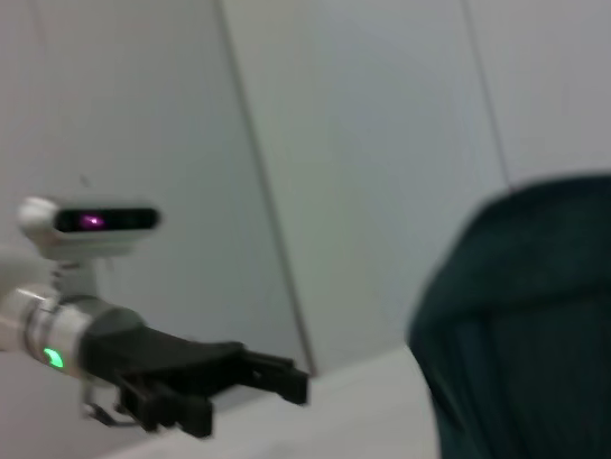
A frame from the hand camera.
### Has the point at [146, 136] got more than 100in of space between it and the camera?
no

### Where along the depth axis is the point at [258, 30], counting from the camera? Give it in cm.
about 117.2cm

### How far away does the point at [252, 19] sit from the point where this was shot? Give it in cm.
about 118.5cm

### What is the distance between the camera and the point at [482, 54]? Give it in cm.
about 70.1cm

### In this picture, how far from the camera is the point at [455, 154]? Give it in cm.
about 78.0cm

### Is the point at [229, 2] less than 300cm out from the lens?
yes

